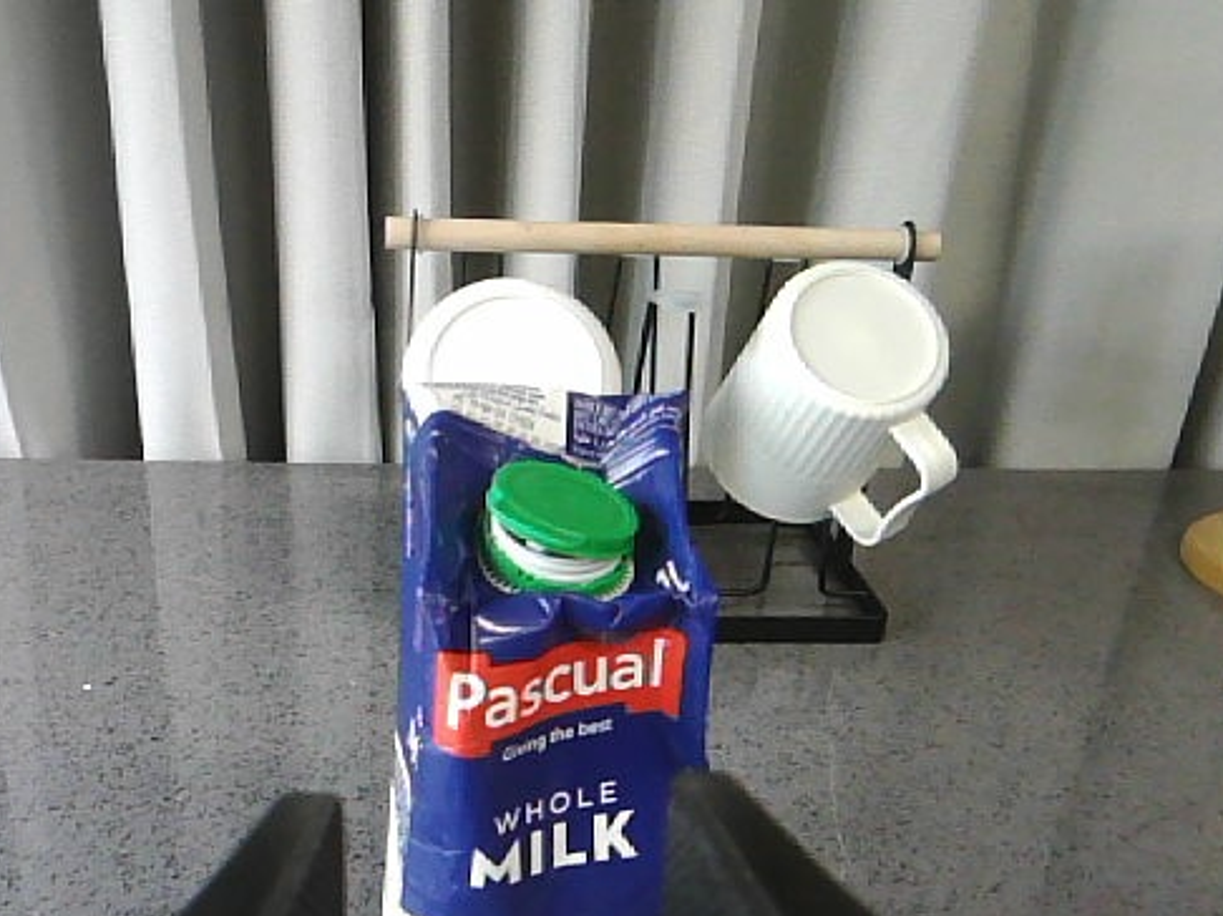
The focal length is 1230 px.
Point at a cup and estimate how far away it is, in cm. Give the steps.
Location: (839, 371)
Opposite edges: (782, 520), (921, 295)
Size in the image = √((921 − 782)² + (520 − 295)²) = 264 px
Physical size ≈ 11.5 cm
Distance = focal length × physical size ÷ size in the image = 1230 × 11.5 ÷ 264 = 53.6 cm
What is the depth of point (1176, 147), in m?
0.69
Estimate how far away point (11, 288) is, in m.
0.67
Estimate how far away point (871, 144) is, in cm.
67.4
